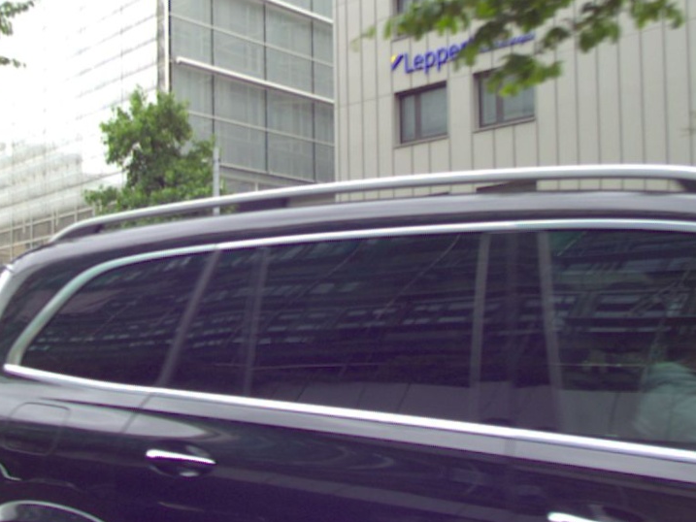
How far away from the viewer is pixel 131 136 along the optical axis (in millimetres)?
23793

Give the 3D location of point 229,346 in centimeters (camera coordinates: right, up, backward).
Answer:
(-34, -23, -269)

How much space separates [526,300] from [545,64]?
3479 millimetres

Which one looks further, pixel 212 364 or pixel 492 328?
pixel 212 364

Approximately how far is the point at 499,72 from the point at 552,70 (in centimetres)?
29

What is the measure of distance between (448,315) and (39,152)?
1609 inches

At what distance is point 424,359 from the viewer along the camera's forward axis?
2402mm

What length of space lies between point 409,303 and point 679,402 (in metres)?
0.92

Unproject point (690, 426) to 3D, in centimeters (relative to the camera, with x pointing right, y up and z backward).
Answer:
(90, -43, -270)

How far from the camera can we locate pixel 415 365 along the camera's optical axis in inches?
86.1

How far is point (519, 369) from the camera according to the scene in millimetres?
2161

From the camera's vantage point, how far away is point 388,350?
2.30 m

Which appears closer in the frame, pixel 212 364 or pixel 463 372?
pixel 463 372

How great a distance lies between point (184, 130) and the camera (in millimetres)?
24582

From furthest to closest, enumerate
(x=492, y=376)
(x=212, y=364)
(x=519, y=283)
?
(x=212, y=364)
(x=519, y=283)
(x=492, y=376)

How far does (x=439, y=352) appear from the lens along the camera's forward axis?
2.24 metres

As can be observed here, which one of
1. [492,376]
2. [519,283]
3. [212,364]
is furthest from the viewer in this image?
[212,364]

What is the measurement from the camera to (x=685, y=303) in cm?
297

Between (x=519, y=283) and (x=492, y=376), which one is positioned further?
(x=519, y=283)

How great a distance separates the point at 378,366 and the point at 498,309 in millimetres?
362

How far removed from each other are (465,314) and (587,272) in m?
0.30

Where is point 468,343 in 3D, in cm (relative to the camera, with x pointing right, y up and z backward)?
(26, -18, -219)

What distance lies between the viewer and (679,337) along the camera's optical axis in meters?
2.97
